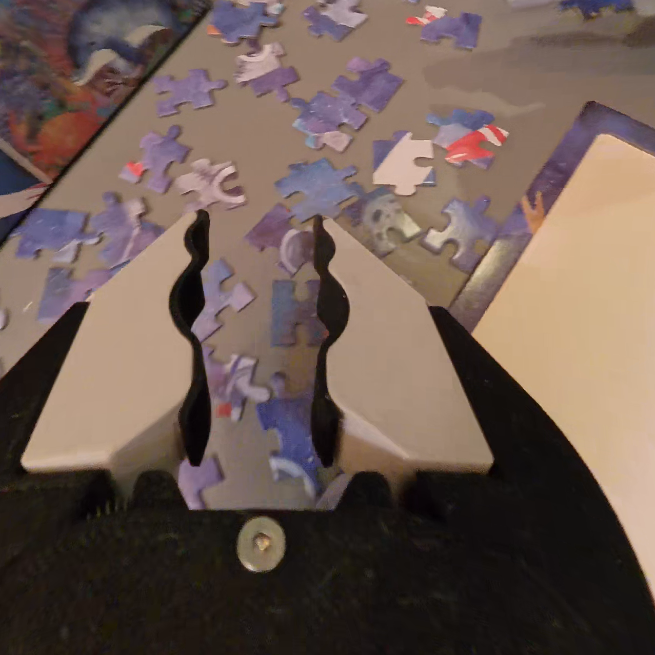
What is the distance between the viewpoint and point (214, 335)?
0.188 meters

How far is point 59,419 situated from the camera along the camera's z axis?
0.066m

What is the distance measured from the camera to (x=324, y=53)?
8.73 inches

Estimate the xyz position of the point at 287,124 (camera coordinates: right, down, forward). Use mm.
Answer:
(-23, -113, 212)

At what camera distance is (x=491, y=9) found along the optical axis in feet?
0.776

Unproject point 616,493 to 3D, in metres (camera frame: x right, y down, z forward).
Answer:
(0.110, 0.061, 0.193)

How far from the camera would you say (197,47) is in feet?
0.706

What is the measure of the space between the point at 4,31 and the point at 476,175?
230 mm

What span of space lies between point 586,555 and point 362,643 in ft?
0.107

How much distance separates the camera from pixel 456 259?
0.205 meters

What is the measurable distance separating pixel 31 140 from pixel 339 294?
0.598ft

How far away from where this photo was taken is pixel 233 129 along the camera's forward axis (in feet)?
0.682

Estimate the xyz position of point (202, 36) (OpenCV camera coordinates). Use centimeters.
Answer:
(-7.5, -17.6, 21.7)

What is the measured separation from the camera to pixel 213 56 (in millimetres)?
215

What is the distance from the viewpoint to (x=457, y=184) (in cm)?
21.3

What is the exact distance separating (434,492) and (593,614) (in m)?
0.020
